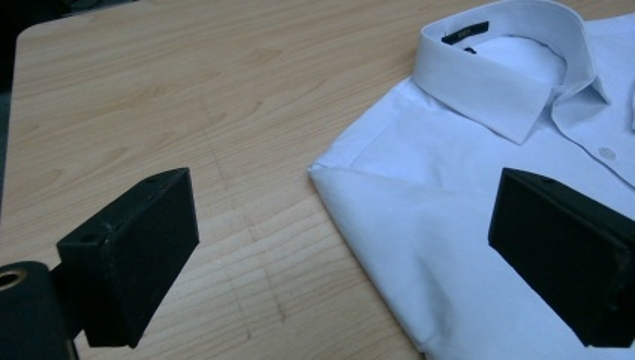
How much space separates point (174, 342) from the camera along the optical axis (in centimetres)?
18.2

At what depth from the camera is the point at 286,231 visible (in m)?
0.219

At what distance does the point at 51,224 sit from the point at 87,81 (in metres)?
0.160

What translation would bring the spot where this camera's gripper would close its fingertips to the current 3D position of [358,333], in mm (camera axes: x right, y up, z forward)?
(14, -79, 69)

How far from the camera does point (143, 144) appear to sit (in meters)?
0.267

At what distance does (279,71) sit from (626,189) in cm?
29.2

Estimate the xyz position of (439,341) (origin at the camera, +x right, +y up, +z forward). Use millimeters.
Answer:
(67, -88, 177)

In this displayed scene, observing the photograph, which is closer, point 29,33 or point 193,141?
point 193,141

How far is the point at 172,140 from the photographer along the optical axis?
26.9cm

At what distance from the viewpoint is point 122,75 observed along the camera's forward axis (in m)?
0.319

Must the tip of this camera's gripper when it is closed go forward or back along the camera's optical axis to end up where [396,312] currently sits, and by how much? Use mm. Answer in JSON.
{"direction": "forward", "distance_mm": 68}

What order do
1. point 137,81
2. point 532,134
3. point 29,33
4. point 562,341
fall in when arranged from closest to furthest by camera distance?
point 562,341 < point 532,134 < point 137,81 < point 29,33

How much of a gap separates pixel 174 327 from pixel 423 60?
270 millimetres

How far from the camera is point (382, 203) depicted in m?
0.211

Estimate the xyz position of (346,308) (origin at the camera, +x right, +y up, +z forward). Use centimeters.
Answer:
(1.7, -7.5, 19.0)

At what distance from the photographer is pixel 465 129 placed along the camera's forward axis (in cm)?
25.9

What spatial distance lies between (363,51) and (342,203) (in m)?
0.191

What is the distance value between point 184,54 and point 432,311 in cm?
32.5

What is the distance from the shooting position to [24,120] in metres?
0.287

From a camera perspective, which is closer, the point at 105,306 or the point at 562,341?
the point at 105,306

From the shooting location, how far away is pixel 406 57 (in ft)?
1.060

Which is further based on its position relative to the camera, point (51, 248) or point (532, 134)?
point (532, 134)

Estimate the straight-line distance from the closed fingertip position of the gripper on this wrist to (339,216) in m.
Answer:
0.101

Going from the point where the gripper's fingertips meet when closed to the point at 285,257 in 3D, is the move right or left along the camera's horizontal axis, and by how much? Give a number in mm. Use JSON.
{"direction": "left", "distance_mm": 30}

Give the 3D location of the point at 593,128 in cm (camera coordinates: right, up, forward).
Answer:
(22.2, 4.2, 26.0)

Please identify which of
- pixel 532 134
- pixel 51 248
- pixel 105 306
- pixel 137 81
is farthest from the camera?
pixel 137 81

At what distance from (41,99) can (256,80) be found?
203 millimetres
